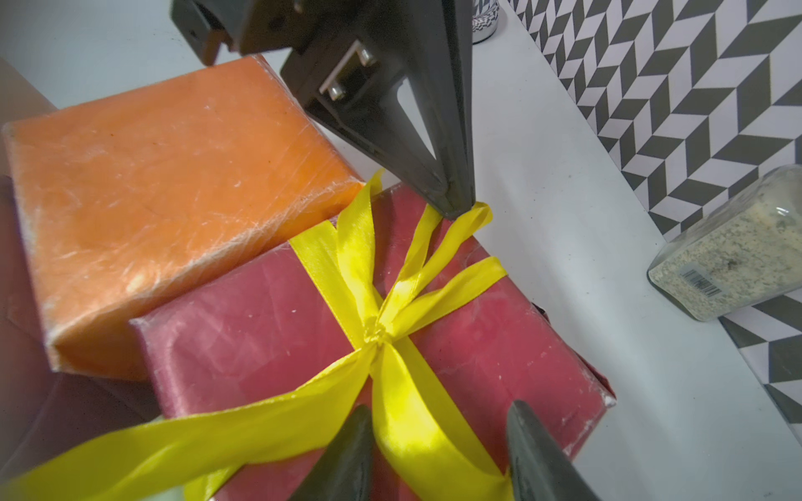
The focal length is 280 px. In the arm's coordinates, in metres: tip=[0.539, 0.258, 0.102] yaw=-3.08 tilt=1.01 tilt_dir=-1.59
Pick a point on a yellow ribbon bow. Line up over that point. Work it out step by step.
Yellow ribbon bow: at (377, 335)
Where the gripper would land: (413, 417)
Offset right in the picture: about -0.014 m
Offset up in the picture: about 0.025 m
Picture right, in the arm's axes = (cos(yaw), sin(yaw)) = (cos(-3.08), sin(-3.08)) = (-0.998, -0.062)
Picture up, in the arm's axes = (-sin(yaw), cos(yaw)) = (0.062, -0.998)
Move = offset right * picture right + offset up * picture up = -0.014 * (-0.998, -0.062) + 0.025 * (0.062, -0.998) = (0.016, -0.024) m
New position = tip + move = (0.539, 0.258) + (0.016, -0.024) = (0.555, 0.234) m
Length of the move = sqrt(0.016^2 + (-0.024)^2) = 0.029 m
Lined up before the move (within 0.02 m)? 0.029 >= 0.02, so no
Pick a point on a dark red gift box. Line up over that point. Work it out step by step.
Dark red gift box: at (478, 347)
Where the gripper would land: (413, 417)
Offset right in the picture: about 0.025 m
Offset up in the picture: about 0.023 m
Picture right, in the arm's axes = (cos(yaw), sin(yaw)) = (cos(-3.08), sin(-3.08)) = (-0.998, -0.062)
Picture up, in the arm's axes = (-sin(yaw), cos(yaw)) = (0.062, -0.998)
Move = offset right * picture right + offset up * picture up = 0.025 * (-0.998, -0.062) + 0.023 * (0.062, -0.998) = (-0.024, -0.025) m
New position = tip + move = (0.539, 0.258) + (-0.024, -0.025) = (0.515, 0.233) m
Length of the move = sqrt((-0.024)^2 + (-0.025)^2) = 0.035 m
Lined up before the move (within 0.02 m)? 0.035 >= 0.02, so no
